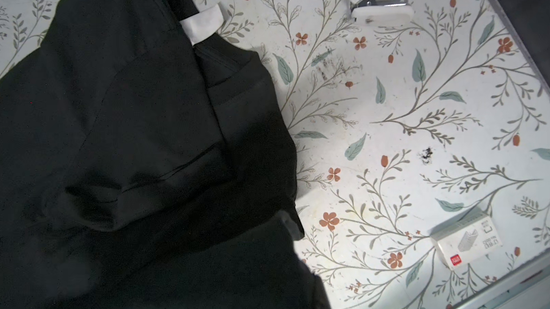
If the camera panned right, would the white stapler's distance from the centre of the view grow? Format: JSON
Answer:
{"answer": "no"}
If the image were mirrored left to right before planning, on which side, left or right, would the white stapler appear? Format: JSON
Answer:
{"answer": "left"}
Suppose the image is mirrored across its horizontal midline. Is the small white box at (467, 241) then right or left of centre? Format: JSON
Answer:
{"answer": "right"}
